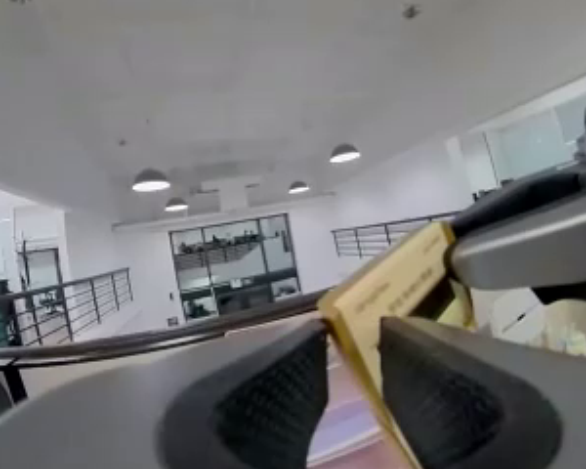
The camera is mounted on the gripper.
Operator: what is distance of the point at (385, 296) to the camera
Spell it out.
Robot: Twelve centimetres
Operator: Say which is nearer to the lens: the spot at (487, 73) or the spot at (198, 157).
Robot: The spot at (487, 73)
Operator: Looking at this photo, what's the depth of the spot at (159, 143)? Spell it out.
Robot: Four hundred seventy-two centimetres
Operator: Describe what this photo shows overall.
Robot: A gripper with dark, textured finger pads is close to the camera, with a small box between its fingers. Behind it is a bright indoor space with white walls, hanging ceiling lamps, dark railings and a large window.
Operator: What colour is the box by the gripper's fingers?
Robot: Yellowish gold.
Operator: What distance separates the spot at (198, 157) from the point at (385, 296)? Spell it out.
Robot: Five hundred ninety-seven centimetres
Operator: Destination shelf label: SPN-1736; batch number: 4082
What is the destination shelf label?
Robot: The destination shelf label is SPN-1736.
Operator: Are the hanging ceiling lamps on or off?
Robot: The hanging lamps are switched on.
